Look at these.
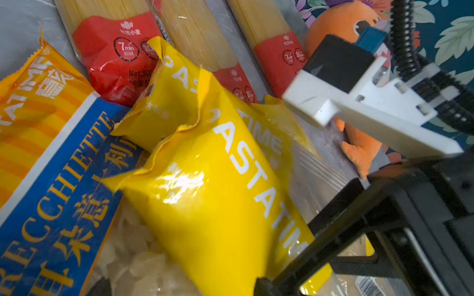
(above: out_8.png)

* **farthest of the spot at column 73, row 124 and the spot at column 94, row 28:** spot at column 94, row 28
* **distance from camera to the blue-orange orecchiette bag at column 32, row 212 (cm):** 11
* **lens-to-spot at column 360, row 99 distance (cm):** 16
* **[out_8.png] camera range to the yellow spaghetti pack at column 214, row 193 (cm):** 13
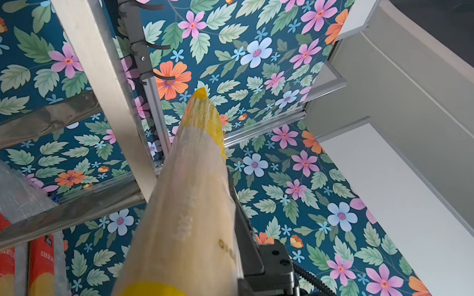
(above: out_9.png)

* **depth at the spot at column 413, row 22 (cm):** 182
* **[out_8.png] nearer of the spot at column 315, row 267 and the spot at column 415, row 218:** spot at column 415, row 218
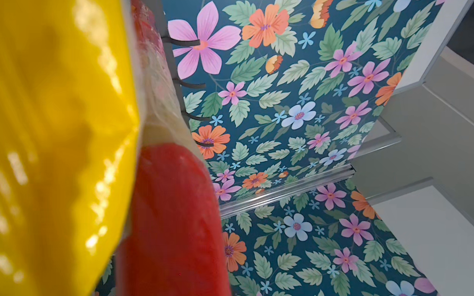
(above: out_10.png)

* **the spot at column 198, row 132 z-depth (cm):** 60
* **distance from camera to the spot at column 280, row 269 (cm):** 83
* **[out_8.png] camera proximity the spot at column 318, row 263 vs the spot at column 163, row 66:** spot at column 318, row 263
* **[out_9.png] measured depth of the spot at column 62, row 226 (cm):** 19
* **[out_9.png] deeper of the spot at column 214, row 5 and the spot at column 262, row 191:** spot at column 262, row 191
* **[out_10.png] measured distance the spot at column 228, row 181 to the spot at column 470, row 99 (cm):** 164
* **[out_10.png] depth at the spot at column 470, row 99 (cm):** 174
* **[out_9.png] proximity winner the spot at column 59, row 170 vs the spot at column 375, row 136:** spot at column 59, row 170
